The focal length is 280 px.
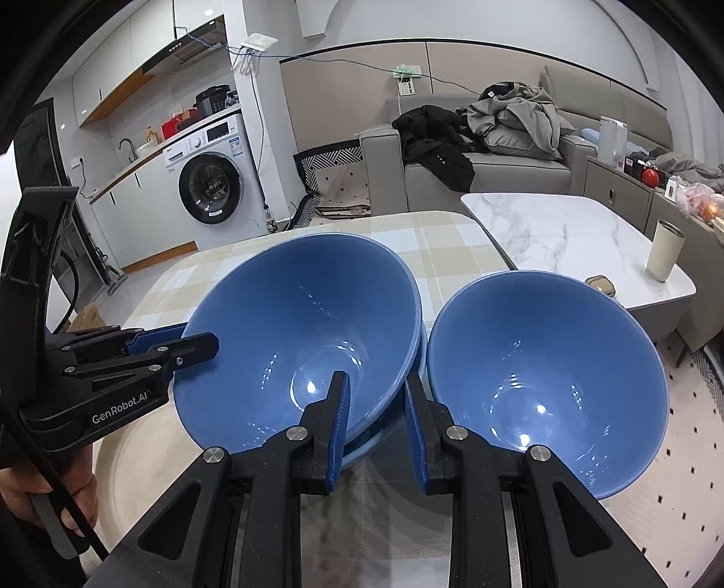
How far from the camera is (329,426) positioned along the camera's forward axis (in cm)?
8.2

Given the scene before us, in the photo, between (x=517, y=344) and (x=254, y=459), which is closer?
(x=254, y=459)

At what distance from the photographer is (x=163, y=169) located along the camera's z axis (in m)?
1.250

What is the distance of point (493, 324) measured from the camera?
0.189 m

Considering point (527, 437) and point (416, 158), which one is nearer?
point (527, 437)

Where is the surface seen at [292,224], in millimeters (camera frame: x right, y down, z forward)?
(-498, -541, 1588)

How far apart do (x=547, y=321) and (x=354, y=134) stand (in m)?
1.964

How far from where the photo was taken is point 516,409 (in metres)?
0.177

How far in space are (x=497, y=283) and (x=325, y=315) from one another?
13.4 centimetres

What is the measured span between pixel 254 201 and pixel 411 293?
1626mm

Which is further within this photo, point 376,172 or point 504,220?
point 376,172

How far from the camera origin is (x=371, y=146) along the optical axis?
3.622 feet

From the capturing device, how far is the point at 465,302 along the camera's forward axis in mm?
176

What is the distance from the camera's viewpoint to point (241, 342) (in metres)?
0.197

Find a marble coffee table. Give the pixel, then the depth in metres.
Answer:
(570, 235), 0.537 metres

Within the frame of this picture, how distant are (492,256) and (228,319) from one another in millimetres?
326

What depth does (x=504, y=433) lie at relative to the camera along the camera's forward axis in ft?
0.544

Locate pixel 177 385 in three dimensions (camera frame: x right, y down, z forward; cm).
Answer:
(-13.0, 4.8, 14.4)
